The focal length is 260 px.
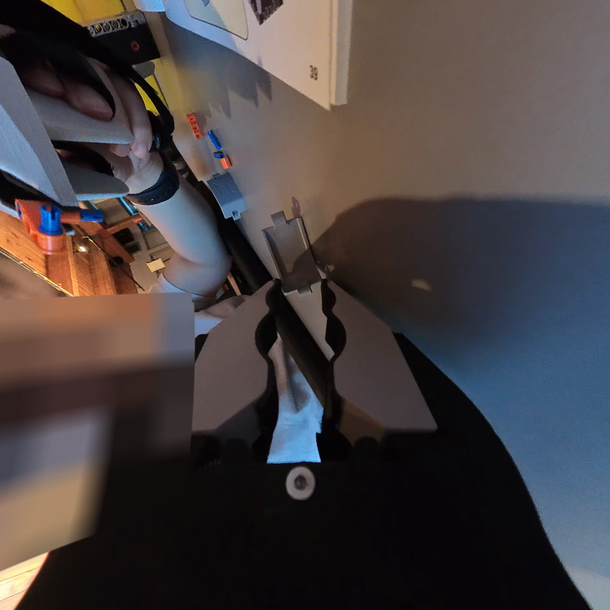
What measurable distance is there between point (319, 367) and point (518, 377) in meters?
0.204

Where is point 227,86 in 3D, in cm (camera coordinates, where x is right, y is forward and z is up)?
(-4.5, 14.9, 12.7)

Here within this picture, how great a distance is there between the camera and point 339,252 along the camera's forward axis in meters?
0.122

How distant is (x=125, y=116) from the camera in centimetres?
16.3

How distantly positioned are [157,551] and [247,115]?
17.7cm

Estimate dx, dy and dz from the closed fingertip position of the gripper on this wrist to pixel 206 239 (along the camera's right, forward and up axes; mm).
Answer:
(-141, 217, 81)

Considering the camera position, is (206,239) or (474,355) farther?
(206,239)

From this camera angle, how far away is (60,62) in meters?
0.123

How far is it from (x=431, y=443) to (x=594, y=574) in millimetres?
71

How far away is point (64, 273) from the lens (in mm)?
4197

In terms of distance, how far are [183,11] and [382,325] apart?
18.8cm

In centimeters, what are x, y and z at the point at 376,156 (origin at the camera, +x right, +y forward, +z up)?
(2.0, 7.3, 4.2)

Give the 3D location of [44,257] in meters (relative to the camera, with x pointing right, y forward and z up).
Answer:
(-4.465, 4.389, 0.815)

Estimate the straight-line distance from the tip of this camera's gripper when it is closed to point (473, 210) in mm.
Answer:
105

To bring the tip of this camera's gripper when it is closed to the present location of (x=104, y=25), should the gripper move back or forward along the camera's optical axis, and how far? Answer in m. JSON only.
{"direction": "forward", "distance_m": 0.090}

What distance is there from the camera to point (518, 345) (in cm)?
6.2

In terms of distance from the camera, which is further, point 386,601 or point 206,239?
point 206,239

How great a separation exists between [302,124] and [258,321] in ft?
0.257

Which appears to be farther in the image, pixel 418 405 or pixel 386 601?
pixel 418 405

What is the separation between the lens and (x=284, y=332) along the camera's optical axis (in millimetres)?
291

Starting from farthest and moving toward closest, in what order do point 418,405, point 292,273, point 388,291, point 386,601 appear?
1. point 292,273
2. point 388,291
3. point 418,405
4. point 386,601

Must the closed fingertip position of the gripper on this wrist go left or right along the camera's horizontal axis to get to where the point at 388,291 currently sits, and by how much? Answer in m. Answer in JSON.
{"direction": "right", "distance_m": 0.034}

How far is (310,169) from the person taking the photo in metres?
0.110

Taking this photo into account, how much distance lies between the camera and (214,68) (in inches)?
5.98

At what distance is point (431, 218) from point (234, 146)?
182mm

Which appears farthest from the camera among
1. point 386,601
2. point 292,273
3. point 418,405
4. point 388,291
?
point 292,273

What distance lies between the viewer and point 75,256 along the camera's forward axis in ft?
16.083
